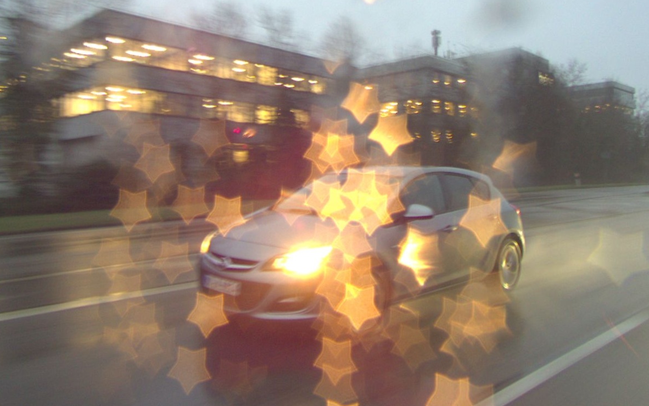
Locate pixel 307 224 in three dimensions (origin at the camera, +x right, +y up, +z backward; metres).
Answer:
(-0.17, -0.19, -5.14)

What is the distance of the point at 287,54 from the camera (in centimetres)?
2834

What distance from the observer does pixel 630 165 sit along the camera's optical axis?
228 feet

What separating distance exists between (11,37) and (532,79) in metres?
38.4

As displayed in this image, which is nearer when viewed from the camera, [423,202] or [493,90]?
[423,202]

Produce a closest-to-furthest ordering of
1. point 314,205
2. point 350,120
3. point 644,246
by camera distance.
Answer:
point 314,205, point 644,246, point 350,120

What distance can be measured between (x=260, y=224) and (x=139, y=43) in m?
18.1

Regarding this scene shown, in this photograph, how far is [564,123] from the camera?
49.5 m

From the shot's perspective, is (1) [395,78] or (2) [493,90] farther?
(2) [493,90]

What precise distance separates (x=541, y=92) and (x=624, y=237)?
3610cm

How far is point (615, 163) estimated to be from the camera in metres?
67.0

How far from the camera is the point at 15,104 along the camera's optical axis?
760 inches

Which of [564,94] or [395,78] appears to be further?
[564,94]

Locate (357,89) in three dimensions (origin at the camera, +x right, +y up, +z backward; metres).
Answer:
(2.01, 6.95, -34.86)

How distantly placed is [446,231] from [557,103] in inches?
1738

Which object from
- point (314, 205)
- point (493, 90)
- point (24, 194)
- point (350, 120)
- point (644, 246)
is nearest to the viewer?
point (314, 205)

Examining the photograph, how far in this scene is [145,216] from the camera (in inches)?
567

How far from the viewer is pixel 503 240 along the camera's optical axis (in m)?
6.64

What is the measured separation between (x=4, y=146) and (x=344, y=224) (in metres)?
16.1

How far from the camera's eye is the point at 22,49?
20.3 meters

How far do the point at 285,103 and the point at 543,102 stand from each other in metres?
26.5

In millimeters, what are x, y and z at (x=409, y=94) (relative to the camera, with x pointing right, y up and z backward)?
(5051, 6347, -33559)

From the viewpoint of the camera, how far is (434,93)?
34.1 m
